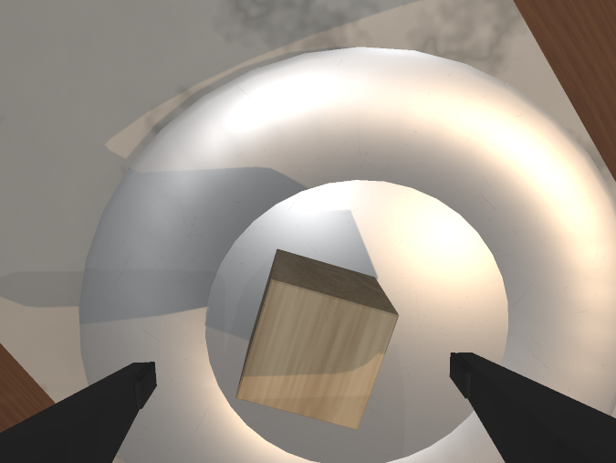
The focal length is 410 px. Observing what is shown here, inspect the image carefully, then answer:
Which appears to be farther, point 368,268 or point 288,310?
point 368,268

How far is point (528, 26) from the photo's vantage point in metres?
0.179

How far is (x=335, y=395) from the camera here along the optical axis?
151 millimetres

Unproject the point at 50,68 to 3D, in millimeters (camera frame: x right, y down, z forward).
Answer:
(-110, -69, 175)

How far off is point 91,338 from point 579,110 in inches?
9.46

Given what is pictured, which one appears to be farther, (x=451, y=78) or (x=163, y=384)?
(x=163, y=384)

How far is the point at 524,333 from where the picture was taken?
198 mm

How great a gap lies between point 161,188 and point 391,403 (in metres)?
0.148

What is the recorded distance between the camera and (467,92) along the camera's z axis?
0.169 meters

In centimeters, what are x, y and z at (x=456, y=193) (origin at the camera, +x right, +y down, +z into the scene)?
(6.6, -1.7, 18.4)

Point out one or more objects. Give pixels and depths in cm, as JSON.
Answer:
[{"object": "cube", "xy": [317, 341], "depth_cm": 14.7}, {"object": "plate", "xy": [379, 203], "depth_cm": 18.6}]

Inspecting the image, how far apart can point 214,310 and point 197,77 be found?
10.5 cm

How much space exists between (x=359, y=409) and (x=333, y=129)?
11.0 cm

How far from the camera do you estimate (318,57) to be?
0.536 feet

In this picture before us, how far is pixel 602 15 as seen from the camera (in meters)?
0.179

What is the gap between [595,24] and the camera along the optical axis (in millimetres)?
179

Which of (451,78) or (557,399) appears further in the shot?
(451,78)

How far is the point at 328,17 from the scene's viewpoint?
0.572 feet
